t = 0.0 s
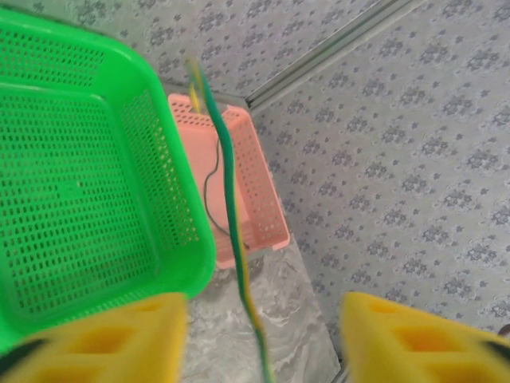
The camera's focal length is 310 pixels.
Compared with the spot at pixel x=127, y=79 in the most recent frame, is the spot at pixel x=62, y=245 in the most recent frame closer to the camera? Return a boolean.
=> True
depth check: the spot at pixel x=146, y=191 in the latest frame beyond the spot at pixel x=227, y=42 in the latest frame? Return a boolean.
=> False
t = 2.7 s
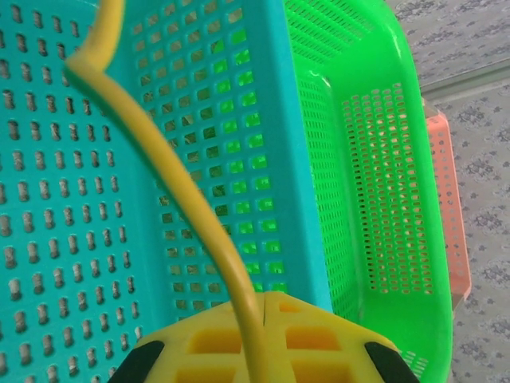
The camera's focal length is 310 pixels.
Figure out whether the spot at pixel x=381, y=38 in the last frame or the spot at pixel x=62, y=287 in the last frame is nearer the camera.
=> The spot at pixel x=62, y=287 in the last frame.
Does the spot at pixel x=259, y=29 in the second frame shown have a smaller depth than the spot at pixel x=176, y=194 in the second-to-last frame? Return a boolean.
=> True
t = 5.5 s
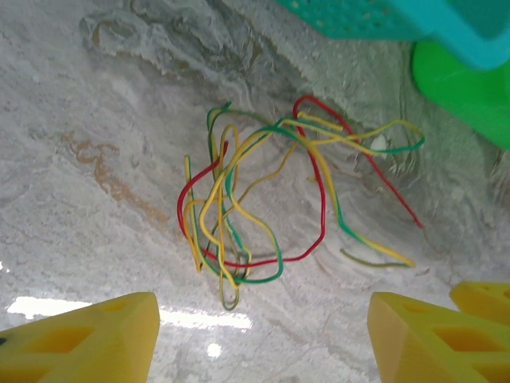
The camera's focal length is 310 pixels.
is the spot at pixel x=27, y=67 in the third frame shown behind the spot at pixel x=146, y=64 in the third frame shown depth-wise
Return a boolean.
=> False
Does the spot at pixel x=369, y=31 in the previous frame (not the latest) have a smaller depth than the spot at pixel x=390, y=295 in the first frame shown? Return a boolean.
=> True
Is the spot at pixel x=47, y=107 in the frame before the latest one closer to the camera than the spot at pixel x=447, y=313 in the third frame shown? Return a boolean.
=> False
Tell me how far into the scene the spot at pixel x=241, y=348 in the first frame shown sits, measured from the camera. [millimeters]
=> Around 547 mm.
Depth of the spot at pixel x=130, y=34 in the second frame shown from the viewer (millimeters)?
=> Around 186 mm.
